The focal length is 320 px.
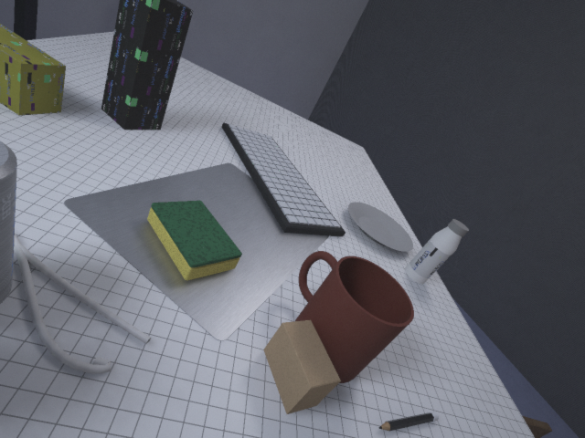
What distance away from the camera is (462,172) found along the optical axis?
8.418 ft

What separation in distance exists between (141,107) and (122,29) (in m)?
0.110

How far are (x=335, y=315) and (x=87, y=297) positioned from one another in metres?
0.215

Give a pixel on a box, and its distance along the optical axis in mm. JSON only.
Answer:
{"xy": [300, 366], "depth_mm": 267}

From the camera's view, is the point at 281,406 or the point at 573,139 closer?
the point at 281,406

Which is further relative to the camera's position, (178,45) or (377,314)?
(178,45)

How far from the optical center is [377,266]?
350 mm

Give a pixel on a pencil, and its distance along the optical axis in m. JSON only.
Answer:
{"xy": [409, 421], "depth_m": 0.319}

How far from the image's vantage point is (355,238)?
59.9 cm

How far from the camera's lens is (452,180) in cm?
262.5

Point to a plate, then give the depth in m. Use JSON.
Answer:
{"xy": [380, 226], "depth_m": 0.690}

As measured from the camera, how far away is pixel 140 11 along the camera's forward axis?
449mm

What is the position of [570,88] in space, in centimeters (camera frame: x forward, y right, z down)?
(206.1, 178.5, -83.5)

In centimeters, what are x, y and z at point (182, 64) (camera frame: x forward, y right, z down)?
(100.7, -34.5, -48.6)

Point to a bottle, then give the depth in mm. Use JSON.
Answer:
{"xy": [436, 252], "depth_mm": 543}

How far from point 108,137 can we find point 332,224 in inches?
15.04

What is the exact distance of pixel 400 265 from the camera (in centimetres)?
59.6

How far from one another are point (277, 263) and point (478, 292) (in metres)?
2.445

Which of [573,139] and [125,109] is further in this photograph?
[573,139]

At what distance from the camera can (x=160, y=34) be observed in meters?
0.472

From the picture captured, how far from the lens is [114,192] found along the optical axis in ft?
1.298
